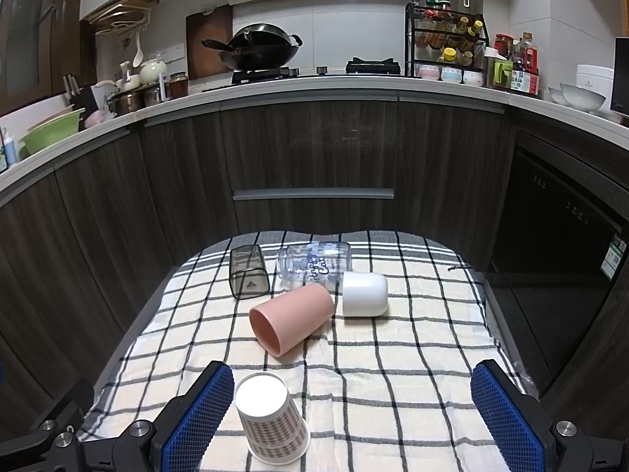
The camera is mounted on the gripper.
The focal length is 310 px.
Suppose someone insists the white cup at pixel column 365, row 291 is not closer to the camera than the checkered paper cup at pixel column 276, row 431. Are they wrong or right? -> right
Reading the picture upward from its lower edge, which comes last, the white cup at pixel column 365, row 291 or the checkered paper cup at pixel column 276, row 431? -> the white cup
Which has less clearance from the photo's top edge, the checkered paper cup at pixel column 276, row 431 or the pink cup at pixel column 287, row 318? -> the pink cup
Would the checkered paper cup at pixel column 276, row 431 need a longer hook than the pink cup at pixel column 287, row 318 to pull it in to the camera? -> no
